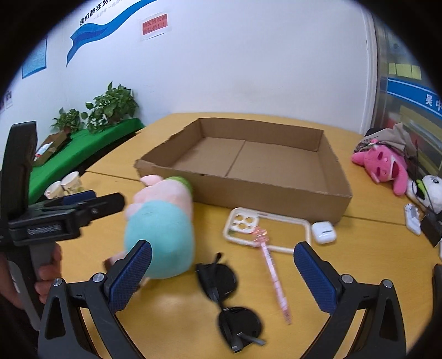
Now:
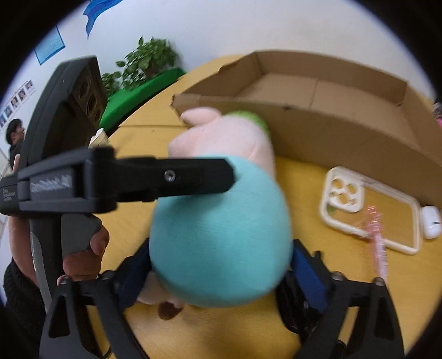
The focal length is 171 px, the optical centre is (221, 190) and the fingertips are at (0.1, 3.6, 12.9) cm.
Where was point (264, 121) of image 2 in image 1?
[189, 182]
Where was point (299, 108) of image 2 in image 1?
[210, 174]
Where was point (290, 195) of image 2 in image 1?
[204, 225]
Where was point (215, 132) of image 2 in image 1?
[156, 190]
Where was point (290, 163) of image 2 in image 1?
[208, 207]
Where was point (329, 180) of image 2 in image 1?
[232, 215]
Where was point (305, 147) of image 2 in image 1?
[217, 197]
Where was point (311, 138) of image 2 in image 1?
[218, 191]
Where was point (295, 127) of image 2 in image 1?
[207, 185]
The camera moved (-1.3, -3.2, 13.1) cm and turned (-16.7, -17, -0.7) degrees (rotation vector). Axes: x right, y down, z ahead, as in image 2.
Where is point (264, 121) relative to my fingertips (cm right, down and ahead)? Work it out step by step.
Same point in image 1: (189, 182)
Lens distortion: too large to triangulate
Estimated depth ≈ 17.6 cm
Right of the camera ≈ 4.9 cm
Down from the camera ≈ -7.8 cm
Offset = (right, down, depth) − fingertips = (4.9, -7.8, 17.6) − (0.1, 3.6, 12.9) = (4.8, -11.4, 4.7) cm
Between the fingers? no
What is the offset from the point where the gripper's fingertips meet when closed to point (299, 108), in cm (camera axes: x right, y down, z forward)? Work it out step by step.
Same point in image 1: (210, 174)
Lens distortion: too large to triangulate
Estimated depth ≈ 14.1 cm
Right of the camera ≈ 7.7 cm
Down from the camera ≈ -8.1 cm
Offset = (right, down, depth) − fingertips = (7.7, -8.1, 14.1) − (0.1, 3.6, 12.9) = (7.6, -11.7, 1.2) cm
Between the fingers? no
